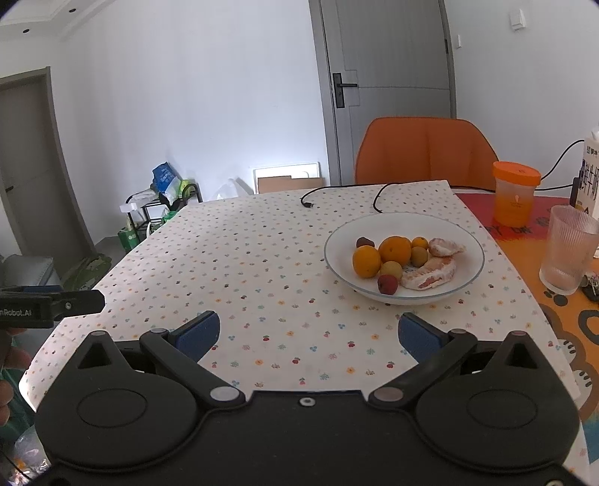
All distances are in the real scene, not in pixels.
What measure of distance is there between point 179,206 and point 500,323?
2.113 m

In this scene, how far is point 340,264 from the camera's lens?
348mm

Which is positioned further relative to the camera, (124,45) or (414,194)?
(124,45)

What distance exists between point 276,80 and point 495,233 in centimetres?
166.8

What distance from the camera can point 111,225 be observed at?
7.538 feet

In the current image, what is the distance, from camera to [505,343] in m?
0.068

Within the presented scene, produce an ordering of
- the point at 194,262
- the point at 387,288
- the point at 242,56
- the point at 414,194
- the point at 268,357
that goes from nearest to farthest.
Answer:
the point at 268,357 < the point at 387,288 < the point at 194,262 < the point at 414,194 < the point at 242,56

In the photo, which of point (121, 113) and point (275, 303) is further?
point (121, 113)

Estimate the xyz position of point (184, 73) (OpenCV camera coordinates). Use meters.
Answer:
(-0.883, -1.244, 1.584)

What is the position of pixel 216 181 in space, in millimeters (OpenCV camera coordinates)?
(-686, -487, 1983)

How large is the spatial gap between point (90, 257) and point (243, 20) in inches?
99.28

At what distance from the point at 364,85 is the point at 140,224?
2013 mm

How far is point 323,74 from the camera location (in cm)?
151.7

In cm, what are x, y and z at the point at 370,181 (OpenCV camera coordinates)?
(18.0, -18.9, 77.8)

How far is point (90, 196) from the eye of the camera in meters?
2.153

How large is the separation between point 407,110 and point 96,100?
2535 mm

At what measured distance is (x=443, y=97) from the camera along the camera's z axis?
1474mm

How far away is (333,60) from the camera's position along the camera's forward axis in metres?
1.465

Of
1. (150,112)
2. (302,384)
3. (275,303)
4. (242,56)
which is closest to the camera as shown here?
(302,384)

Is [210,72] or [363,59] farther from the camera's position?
[210,72]

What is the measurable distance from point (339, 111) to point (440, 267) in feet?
5.220

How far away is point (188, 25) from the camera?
1.385 m

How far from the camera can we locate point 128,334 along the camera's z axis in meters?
0.301
